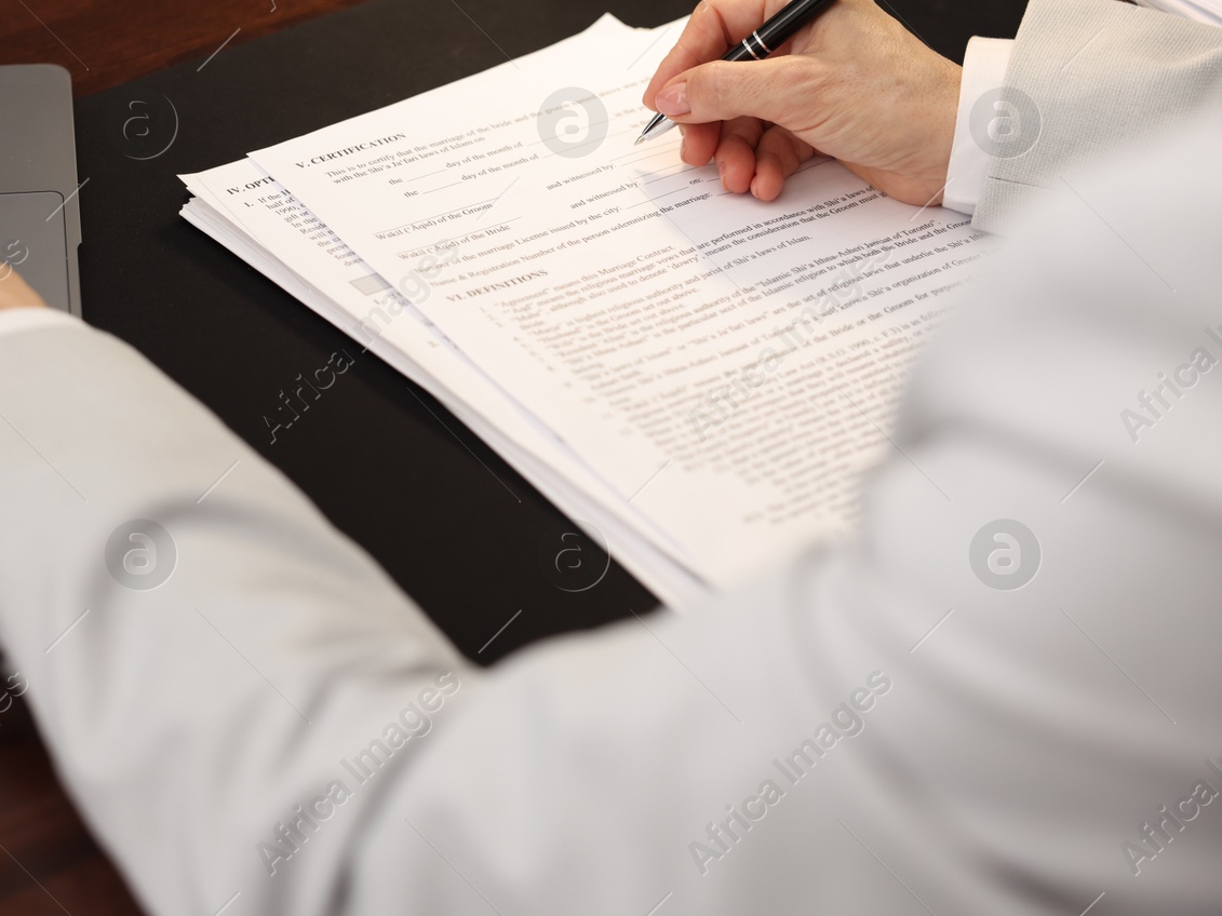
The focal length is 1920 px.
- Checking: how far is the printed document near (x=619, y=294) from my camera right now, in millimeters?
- 612 millimeters, roughly.
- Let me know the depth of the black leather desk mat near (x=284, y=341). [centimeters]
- Depth: 60.6 centimeters.
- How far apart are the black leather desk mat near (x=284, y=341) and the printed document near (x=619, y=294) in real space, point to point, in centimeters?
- Around 10.8 centimeters.
